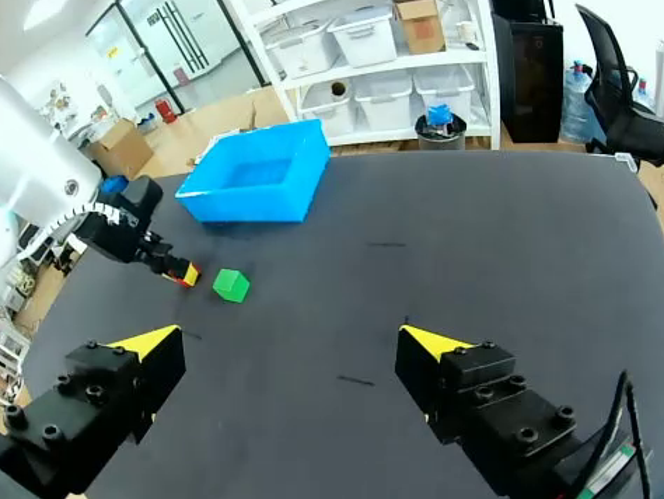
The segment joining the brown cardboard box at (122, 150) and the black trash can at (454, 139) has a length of 3307 millimetres.
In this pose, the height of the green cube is 27 millimetres.
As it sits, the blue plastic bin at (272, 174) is 72 millimetres tall.
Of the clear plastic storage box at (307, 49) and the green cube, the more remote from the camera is the clear plastic storage box.
